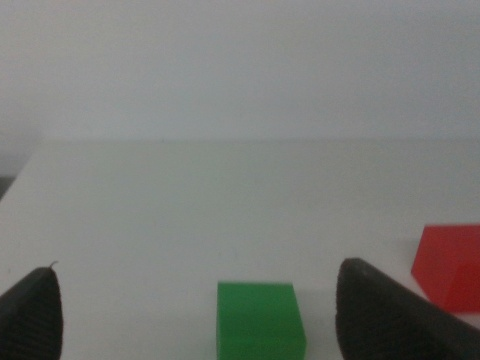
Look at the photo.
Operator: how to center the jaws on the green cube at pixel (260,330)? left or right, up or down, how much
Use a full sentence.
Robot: Move 4.3 cm to the right and 11.3 cm down to align with the green cube at pixel (260,330).
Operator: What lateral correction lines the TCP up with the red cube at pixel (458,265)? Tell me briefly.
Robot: It's 19.9 cm to the right.
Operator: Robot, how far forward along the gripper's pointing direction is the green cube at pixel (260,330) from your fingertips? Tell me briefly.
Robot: 12.7 cm more.
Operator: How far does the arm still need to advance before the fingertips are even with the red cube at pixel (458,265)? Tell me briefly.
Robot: 19.1 cm.
